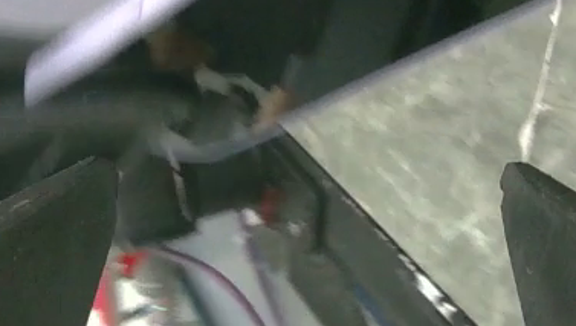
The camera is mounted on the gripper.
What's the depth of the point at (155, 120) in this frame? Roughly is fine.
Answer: 8 inches from the camera.
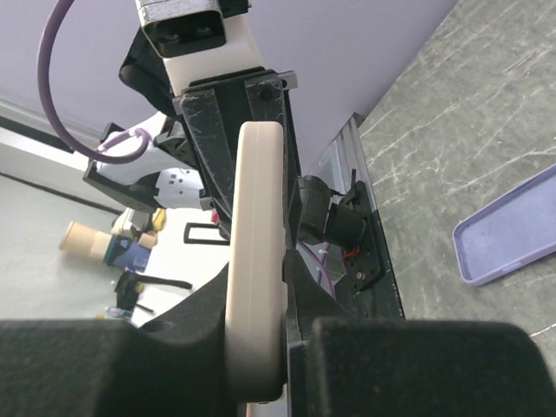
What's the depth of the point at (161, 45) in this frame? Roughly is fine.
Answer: 8 inches from the camera.
